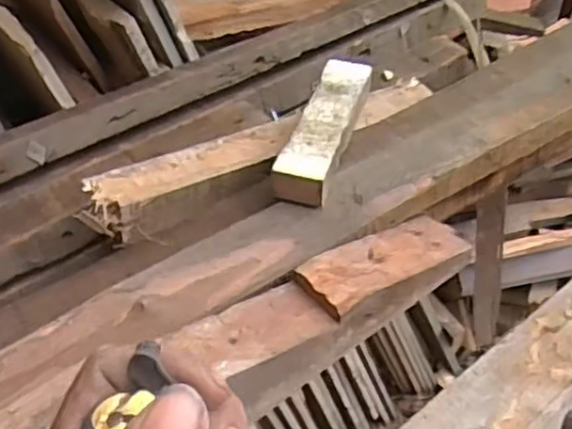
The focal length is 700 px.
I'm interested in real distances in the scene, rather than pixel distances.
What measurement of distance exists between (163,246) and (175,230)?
0.087ft

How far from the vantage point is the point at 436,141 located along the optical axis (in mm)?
661

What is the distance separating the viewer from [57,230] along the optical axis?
2.032 feet

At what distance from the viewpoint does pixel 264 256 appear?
0.589 m

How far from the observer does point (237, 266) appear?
1.914ft

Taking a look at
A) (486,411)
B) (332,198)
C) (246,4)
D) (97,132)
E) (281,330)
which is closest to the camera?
(486,411)

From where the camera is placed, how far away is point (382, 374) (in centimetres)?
130.8

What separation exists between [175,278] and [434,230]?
0.784 feet

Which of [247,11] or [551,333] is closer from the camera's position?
[551,333]

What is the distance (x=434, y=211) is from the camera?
66.5cm

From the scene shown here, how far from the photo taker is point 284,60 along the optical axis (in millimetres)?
746

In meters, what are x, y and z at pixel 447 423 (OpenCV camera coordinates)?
(0.095, 0.123, 0.409)

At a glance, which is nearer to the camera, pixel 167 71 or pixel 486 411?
pixel 486 411

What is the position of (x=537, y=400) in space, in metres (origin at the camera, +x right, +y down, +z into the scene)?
(0.149, 0.110, 0.411)

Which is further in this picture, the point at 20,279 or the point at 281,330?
the point at 20,279

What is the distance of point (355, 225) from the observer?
0.607 m

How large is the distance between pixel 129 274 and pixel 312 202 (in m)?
0.165

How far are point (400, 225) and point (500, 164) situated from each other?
12.4cm

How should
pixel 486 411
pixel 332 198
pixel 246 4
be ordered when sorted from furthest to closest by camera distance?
pixel 246 4 > pixel 332 198 > pixel 486 411

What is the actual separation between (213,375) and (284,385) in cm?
30.7

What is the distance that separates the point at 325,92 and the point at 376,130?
66 mm

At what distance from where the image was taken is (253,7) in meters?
1.192

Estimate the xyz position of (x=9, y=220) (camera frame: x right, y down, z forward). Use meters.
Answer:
(-0.241, 0.005, 0.620)
